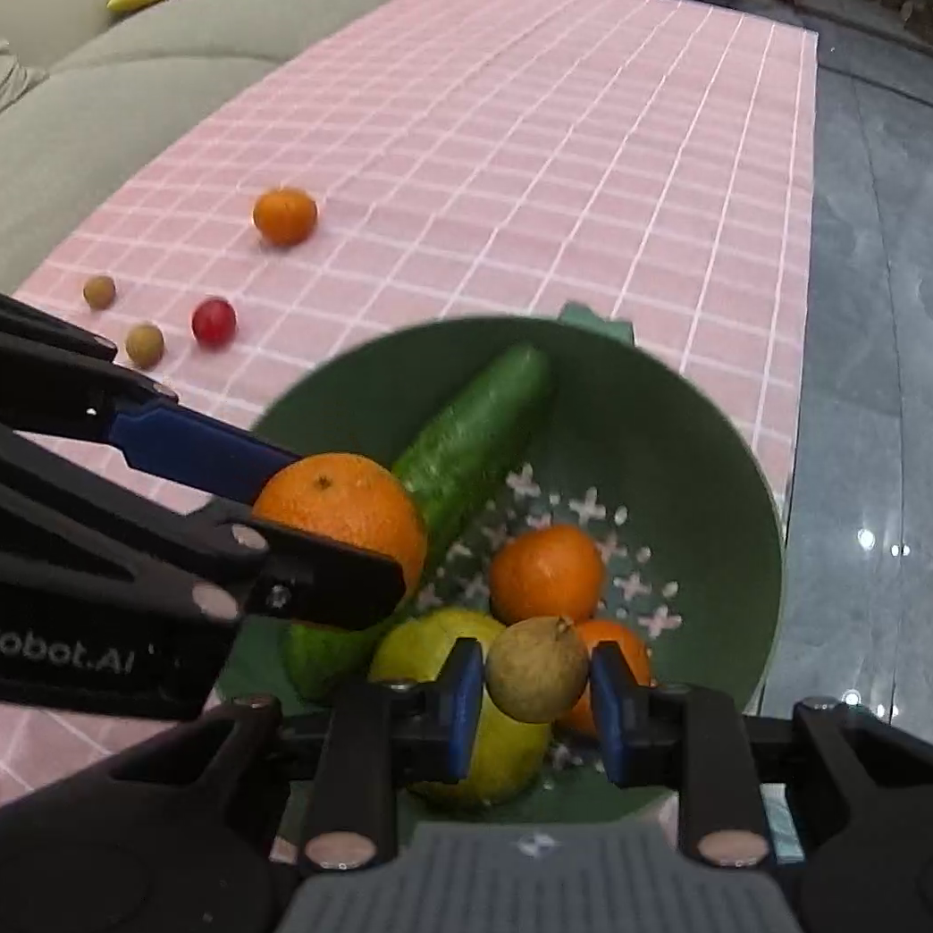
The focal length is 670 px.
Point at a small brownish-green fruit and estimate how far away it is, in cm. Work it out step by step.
Pixel: (536, 668)
Edge pixels: (537, 618), (537, 723)
Apparent size = 723 - 618 = 105 px
True size: about 2.3 cm
Depth = focal length * true size / apparent size = 670 * 2.3 / 105 = 14.7 cm
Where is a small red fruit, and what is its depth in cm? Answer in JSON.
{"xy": [214, 322], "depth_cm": 35.1}
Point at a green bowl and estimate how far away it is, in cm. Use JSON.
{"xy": [685, 503], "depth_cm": 26.7}
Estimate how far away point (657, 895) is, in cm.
4.9
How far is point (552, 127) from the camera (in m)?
0.512
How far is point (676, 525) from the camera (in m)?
0.274
